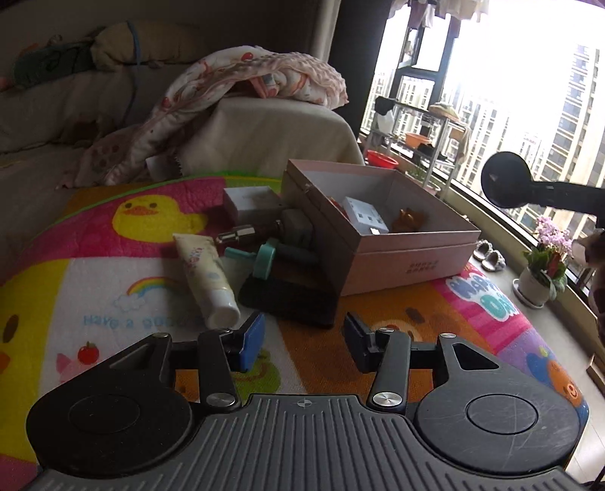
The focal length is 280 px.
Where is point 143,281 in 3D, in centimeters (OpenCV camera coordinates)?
(-14.2, 2.9, 22.1)

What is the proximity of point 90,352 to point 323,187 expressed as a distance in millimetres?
364

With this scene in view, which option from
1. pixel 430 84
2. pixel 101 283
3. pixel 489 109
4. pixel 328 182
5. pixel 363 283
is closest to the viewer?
pixel 101 283

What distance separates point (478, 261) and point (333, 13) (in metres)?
1.597

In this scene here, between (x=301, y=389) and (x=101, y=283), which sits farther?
(x=101, y=283)

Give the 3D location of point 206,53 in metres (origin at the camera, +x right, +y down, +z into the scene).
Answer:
(-0.358, -0.728, 0.821)

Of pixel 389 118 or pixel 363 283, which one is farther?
pixel 389 118

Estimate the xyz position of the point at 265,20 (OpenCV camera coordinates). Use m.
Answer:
(-0.158, -0.965, 0.898)

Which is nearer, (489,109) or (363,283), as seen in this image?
(363,283)

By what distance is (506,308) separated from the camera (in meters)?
0.298

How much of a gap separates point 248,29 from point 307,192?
106.0 centimetres

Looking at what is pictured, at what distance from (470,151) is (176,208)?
98.28 inches

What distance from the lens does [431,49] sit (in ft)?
6.785

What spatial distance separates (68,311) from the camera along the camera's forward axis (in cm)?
16.6

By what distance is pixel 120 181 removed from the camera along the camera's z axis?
438 millimetres

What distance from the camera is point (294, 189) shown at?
352mm

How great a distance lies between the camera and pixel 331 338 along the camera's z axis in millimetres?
221

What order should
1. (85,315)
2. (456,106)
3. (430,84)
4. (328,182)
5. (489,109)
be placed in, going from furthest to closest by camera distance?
(430,84) → (456,106) → (489,109) → (328,182) → (85,315)

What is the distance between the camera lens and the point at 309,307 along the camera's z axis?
0.782ft

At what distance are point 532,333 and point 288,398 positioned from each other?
1.161ft

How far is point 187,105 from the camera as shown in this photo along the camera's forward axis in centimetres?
42.4

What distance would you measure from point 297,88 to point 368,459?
567 mm

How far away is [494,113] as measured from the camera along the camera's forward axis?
5.959 feet
